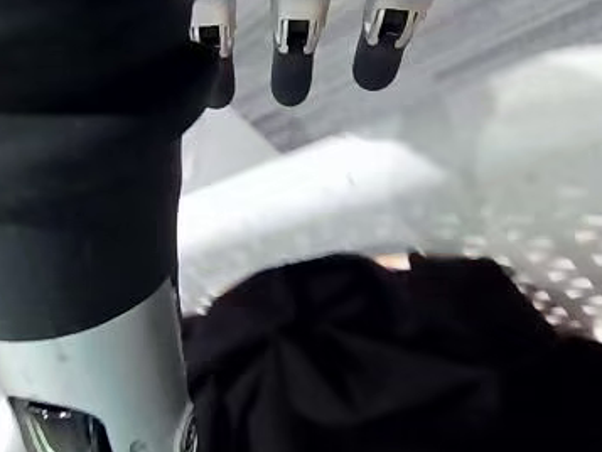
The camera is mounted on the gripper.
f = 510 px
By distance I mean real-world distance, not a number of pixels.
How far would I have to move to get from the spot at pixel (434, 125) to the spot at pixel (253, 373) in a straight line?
approx 13.9 centimetres

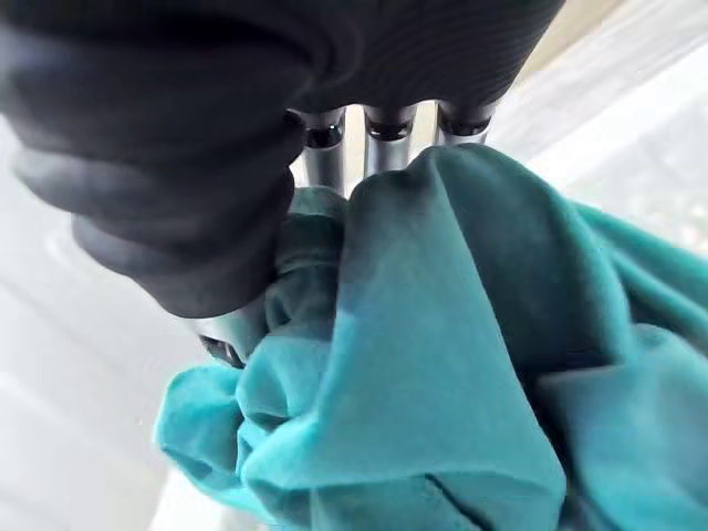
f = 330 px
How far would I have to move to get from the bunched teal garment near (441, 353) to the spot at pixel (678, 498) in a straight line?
approx 4.4 centimetres

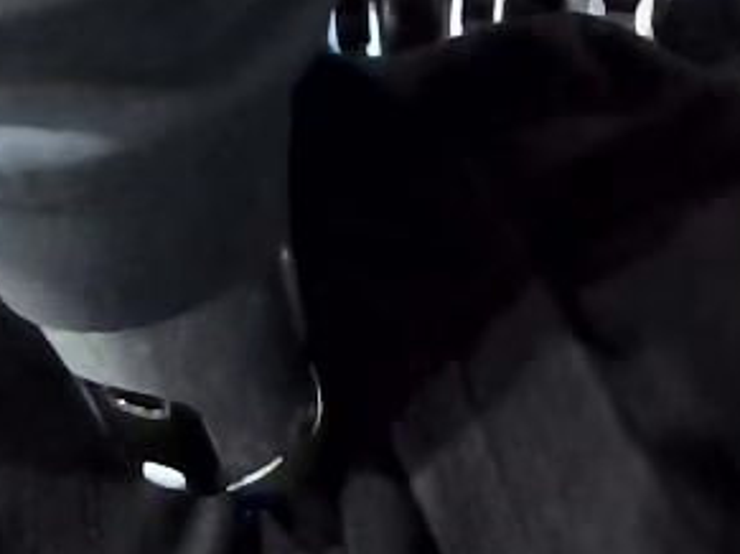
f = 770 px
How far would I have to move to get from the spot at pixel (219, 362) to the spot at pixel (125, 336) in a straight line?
approx 1.0 centimetres

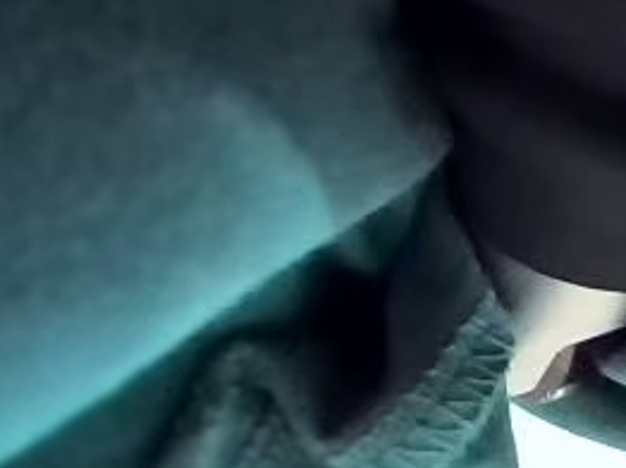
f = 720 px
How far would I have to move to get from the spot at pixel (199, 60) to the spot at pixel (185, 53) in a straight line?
approx 0.2 centimetres

